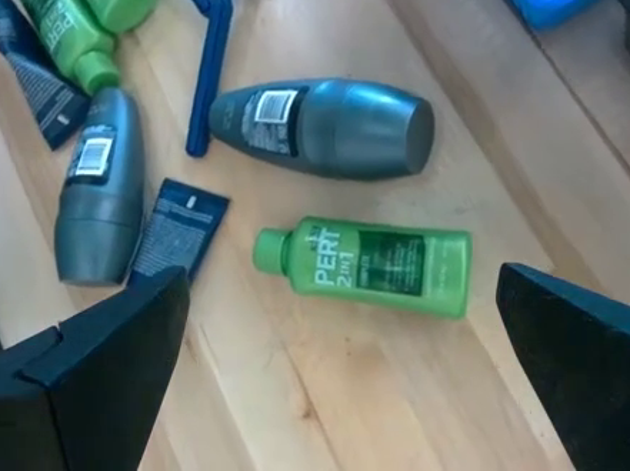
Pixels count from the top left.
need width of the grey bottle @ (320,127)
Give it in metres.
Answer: 0.042 metres
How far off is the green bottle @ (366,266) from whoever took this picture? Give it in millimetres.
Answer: 201 millimetres
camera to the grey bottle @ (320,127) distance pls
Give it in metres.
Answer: 0.198 metres
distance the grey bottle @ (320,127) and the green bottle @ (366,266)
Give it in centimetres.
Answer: 6.2 centimetres
